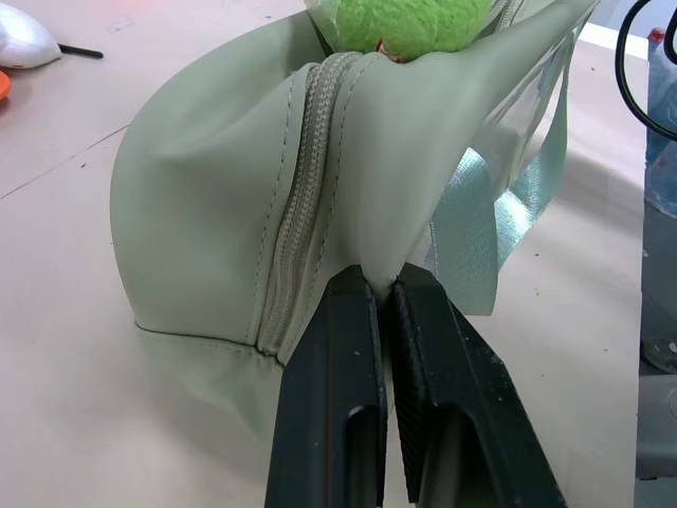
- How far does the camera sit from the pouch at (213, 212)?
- 10.6 cm
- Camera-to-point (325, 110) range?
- 9.5 cm
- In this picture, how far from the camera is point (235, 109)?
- 10.7 cm
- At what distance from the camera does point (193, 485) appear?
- 16.7 cm
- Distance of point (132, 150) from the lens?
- 10.6 cm
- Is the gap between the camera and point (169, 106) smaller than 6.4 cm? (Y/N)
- N
